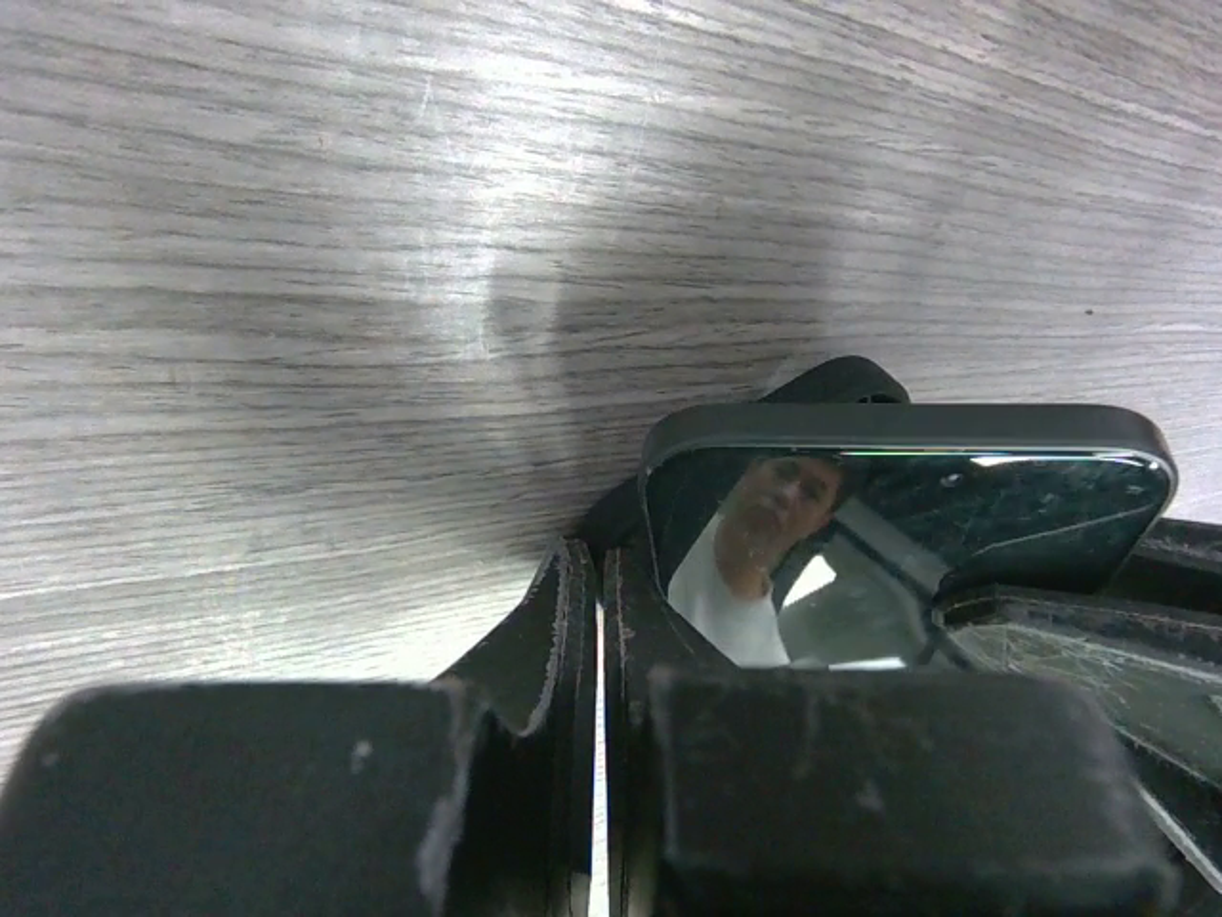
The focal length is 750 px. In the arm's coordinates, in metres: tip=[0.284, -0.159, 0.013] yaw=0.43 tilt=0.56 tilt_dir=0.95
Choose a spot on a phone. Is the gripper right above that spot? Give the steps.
Phone: pixel (812, 526)
Spot straight below the gripper: (584, 540)
Offset right in the picture: about 0.016 m
Offset up in the picture: about 0.029 m
Picture right, in the arm's axes = (cos(yaw), sin(yaw)) = (cos(0.43), sin(0.43)) = (0.909, 0.417)
Picture up, in the arm's axes = (-sin(yaw), cos(yaw)) = (-0.417, 0.909)
Move = offset right * picture right + offset up * picture up = 0.016 * (0.909, 0.417) + 0.029 * (-0.417, 0.909) = (0.002, 0.033) m
Goal = tip + move = (0.284, -0.159) + (0.002, 0.033) = (0.286, -0.126) m
Length of the move = sqrt(0.002^2 + 0.033^2) = 0.033 m
Lined up (within 0.02 m)? 0.033 >= 0.02, so no
